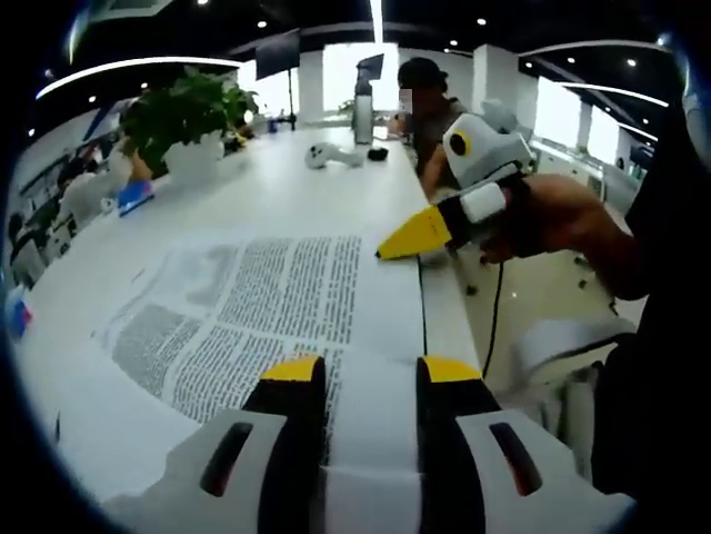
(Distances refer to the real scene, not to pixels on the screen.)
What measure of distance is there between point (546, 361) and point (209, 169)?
0.780 metres

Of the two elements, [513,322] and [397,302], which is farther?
[513,322]

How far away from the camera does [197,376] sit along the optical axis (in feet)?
0.333

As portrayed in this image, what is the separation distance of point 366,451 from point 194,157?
0.636 metres

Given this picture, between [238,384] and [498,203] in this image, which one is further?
[498,203]

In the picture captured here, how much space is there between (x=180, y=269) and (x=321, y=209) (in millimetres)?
192

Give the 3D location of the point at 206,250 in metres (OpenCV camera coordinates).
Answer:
(-0.174, -0.010, 0.213)

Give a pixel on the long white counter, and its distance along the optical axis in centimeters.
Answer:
[278,184], 40.6 centimeters

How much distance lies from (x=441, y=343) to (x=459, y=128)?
18.6cm

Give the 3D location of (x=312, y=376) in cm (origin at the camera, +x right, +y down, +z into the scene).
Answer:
(-2.2, 4.9, 8.9)

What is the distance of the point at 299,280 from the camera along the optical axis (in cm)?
17.6

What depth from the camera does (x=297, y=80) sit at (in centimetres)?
375.4

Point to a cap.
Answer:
[422, 76]

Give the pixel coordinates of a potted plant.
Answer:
[183,117]

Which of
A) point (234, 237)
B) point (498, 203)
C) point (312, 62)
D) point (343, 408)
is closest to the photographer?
point (343, 408)

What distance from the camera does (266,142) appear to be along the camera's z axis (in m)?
1.006

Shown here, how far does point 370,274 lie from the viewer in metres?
0.184

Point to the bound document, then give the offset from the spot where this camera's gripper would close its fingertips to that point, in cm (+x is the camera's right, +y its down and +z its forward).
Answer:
(261, 306), offset (-7.1, -1.8, 2.9)

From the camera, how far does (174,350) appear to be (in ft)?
0.368

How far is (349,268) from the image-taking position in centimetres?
18.9

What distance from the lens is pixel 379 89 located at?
404.3 centimetres
